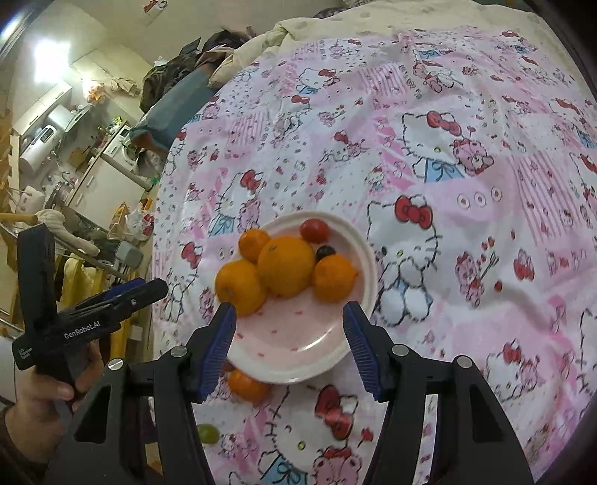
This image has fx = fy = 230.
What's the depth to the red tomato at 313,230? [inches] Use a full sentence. From the viewpoint of this photo, the red tomato at 313,230 is 9.7 inches away.
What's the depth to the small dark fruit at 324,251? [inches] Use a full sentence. From the viewpoint of this photo, the small dark fruit at 324,251 is 9.5 inches away.
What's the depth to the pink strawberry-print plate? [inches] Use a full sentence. From the viewpoint of this photo, the pink strawberry-print plate is 9.1 inches away.
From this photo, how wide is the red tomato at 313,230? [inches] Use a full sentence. To fit around the red tomato at 313,230, the fingers should spread 1.3 inches.
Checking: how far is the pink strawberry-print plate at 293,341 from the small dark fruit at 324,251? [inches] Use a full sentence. The Euclidean distance from the pink strawberry-print plate at 293,341 to the small dark fruit at 324,251 measures 4.0 inches.
